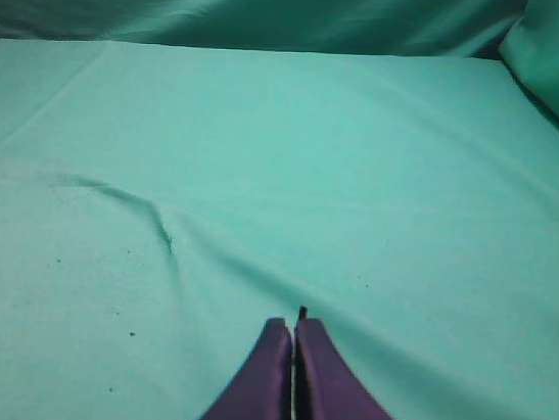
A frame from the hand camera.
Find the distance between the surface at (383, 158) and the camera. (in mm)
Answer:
447 millimetres
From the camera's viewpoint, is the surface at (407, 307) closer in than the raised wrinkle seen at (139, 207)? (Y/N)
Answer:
Y
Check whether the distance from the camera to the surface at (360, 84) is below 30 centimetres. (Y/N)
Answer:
N
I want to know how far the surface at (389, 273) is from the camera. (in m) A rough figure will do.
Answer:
0.33 metres
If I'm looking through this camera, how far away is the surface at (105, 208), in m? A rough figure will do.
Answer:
0.39 metres
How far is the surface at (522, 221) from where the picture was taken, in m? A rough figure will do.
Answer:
0.37 metres
